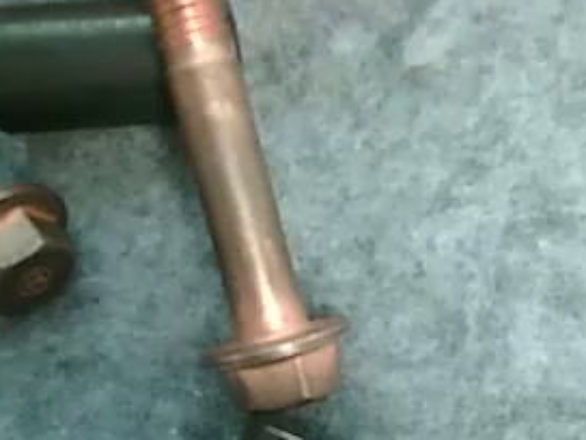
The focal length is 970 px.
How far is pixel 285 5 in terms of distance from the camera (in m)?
0.154

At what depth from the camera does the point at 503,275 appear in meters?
0.137

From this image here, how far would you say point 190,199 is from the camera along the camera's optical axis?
14.8cm

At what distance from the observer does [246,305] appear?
12.9cm

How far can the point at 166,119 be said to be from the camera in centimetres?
14.6

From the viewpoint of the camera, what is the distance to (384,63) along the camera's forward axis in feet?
0.487

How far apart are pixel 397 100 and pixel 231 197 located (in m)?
0.033

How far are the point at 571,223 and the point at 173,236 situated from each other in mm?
58

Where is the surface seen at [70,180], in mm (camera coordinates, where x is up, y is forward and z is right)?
(6, 152, -33)

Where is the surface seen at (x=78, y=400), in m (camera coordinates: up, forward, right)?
(-0.026, 0.142, -0.031)

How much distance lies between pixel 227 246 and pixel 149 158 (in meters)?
0.027

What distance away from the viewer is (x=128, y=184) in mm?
150

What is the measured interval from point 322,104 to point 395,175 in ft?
0.051

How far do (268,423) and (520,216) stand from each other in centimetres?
4.7

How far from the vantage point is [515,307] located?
13.6 centimetres

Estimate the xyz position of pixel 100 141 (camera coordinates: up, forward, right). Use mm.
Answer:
(11, 153, -28)

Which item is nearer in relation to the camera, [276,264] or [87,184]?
[276,264]

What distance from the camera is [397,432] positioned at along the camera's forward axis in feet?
0.439

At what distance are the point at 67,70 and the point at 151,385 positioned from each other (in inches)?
1.76
